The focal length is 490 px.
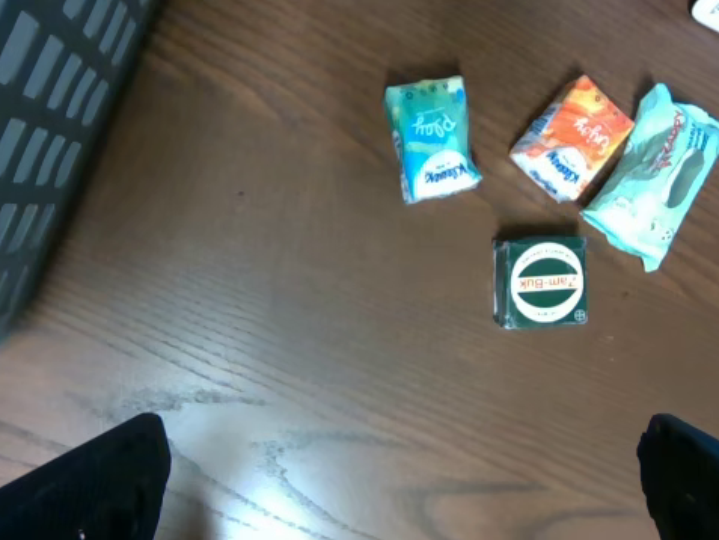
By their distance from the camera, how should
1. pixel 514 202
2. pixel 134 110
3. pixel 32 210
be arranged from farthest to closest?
1. pixel 514 202
2. pixel 134 110
3. pixel 32 210

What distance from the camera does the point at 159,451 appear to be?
0.100 m

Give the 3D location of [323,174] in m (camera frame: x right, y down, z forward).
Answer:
(-0.024, -0.065, 0.338)

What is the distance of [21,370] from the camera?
0.328 metres

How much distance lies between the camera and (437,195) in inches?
12.58

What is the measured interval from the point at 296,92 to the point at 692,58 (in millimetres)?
308

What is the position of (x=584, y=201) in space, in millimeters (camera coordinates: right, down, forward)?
(170, -52, 355)

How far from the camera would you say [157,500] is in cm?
9.9

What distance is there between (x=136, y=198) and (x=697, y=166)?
377mm

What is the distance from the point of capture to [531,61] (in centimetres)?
34.7

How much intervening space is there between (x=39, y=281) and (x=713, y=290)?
0.493 meters

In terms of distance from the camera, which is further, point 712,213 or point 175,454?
point 712,213

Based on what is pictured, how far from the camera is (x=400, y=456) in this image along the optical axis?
35.6 cm

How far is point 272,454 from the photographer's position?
1.138 feet

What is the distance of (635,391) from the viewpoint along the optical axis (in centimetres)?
37.2

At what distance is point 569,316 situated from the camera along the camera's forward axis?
33.6cm

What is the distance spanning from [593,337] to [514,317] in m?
0.082

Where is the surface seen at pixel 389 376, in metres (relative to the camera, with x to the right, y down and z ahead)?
(0.022, 0.076, 0.352)

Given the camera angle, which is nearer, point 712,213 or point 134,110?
point 134,110

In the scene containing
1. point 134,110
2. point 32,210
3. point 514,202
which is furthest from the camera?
point 514,202

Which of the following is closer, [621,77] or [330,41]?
[330,41]

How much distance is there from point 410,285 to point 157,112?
0.664 feet

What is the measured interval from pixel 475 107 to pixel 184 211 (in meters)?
0.213
